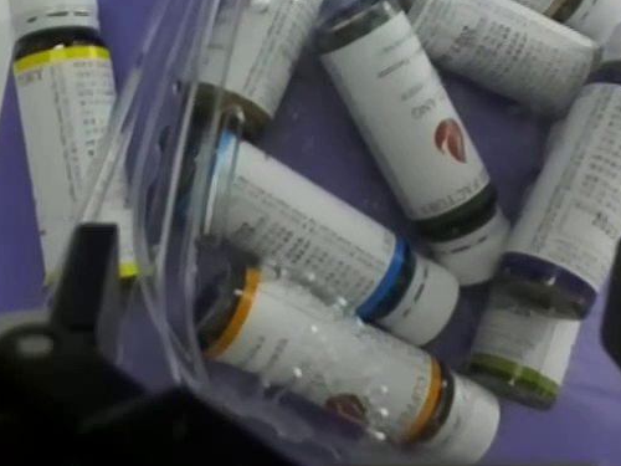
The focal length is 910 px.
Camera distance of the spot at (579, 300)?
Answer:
Around 0.227 m.
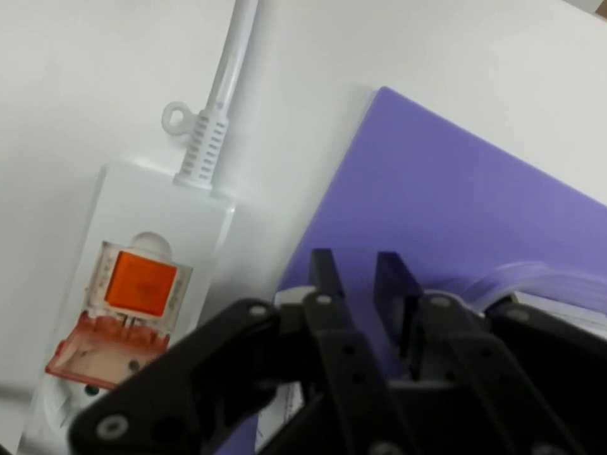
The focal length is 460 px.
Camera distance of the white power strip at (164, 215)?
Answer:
Around 0.159 m.
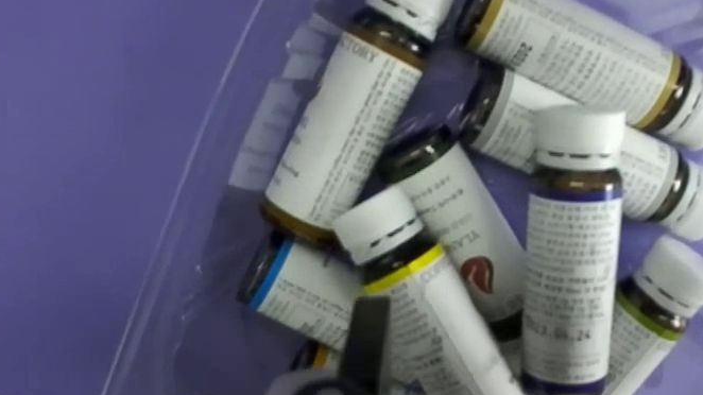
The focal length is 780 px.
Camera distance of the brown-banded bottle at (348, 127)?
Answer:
Around 0.208 m.
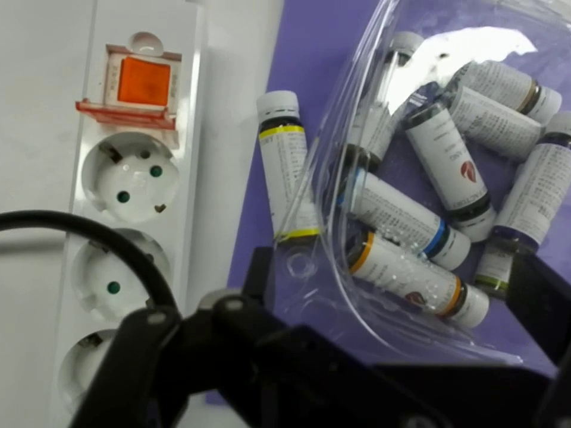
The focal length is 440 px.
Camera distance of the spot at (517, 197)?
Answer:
Around 0.213 m.
